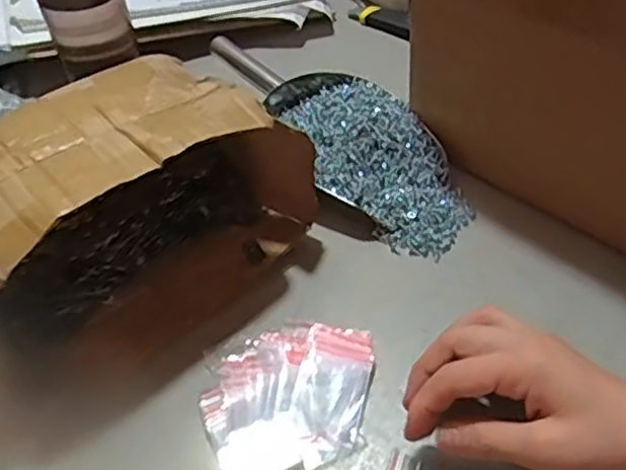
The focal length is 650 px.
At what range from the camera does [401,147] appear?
0.56m

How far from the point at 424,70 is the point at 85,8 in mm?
298

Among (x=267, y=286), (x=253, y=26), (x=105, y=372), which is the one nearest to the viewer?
(x=105, y=372)

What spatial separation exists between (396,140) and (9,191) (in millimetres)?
295

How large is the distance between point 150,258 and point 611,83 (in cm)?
35.6

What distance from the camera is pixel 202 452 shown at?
41.8 cm

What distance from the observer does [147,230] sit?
520 millimetres

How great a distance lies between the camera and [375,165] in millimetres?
553

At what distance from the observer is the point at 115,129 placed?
1.390 feet

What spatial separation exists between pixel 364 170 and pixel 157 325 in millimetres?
199

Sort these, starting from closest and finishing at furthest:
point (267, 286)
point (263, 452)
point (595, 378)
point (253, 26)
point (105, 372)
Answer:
point (595, 378), point (263, 452), point (105, 372), point (267, 286), point (253, 26)

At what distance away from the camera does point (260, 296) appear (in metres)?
0.50

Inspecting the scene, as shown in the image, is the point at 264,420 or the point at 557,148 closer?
the point at 264,420

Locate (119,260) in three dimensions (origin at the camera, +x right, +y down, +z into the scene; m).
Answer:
(-0.136, 0.017, 0.503)

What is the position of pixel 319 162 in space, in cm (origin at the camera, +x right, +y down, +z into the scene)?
(0.7, -6.1, 54.5)

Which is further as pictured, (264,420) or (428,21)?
(428,21)

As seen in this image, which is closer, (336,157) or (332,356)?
(332,356)

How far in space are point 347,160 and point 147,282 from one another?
0.18 m

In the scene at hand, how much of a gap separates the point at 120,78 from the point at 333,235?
195 mm

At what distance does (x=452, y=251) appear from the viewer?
0.51m

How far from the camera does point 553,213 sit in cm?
54.1

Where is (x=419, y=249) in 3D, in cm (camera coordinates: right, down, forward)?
(8.5, 1.1, 51.4)

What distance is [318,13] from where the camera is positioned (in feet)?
2.39
